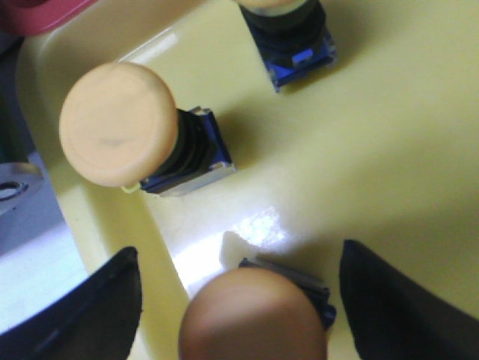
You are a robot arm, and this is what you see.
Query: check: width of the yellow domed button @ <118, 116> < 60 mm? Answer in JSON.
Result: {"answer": true}
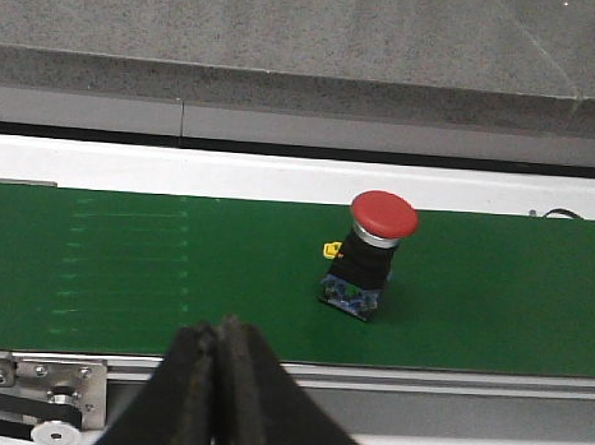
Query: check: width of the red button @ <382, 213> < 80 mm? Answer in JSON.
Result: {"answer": true}
